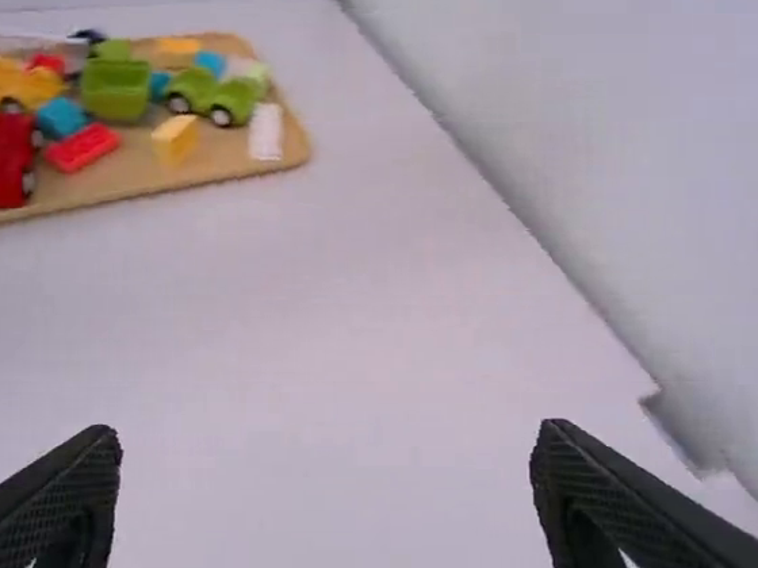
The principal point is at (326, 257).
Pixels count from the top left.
xyz of the black wheel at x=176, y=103 relative to the camera, in millimeters, axes x right, y down, z forward.
(-161, -166, 570)

With the camera at the origin and axes x right, y down, z forward, what are the coordinates of the green car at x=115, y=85 in millimeters?
(-223, -182, 558)

